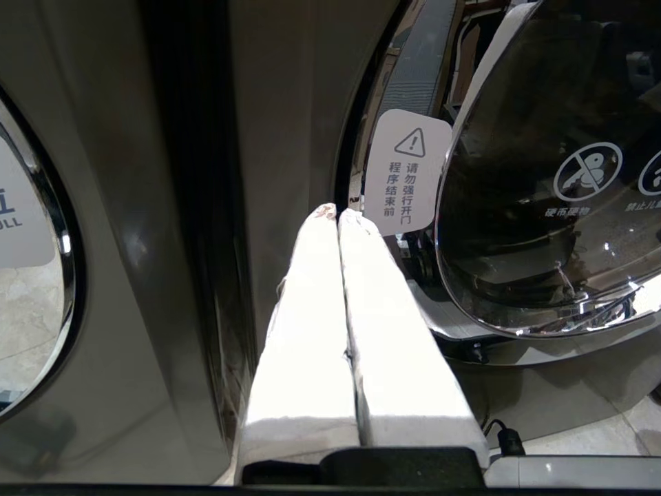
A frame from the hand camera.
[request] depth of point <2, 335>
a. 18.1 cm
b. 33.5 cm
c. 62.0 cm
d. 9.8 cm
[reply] b. 33.5 cm
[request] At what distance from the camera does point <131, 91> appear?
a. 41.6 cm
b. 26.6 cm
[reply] b. 26.6 cm
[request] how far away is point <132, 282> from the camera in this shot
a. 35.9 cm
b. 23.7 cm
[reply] a. 35.9 cm
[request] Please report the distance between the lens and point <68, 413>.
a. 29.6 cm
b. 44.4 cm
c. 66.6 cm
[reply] b. 44.4 cm
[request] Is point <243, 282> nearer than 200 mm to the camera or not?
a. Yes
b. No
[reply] b. No
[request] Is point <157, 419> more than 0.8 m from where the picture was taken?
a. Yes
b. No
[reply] b. No
